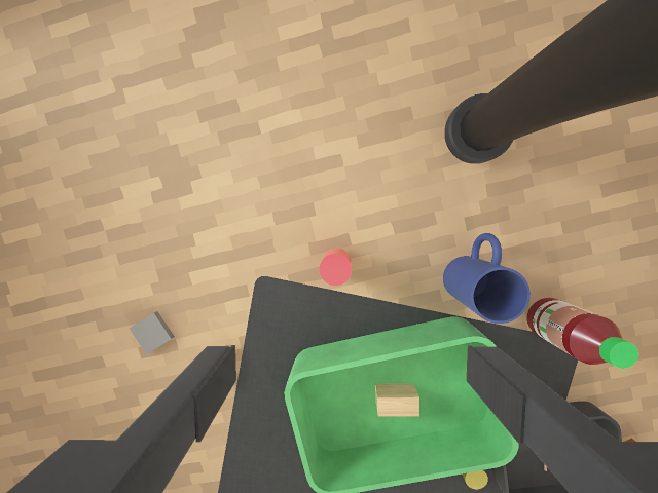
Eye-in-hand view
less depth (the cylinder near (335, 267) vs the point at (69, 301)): the cylinder near (335, 267)
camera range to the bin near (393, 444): 46.9 centimeters
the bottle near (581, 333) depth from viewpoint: 35.7 centimeters
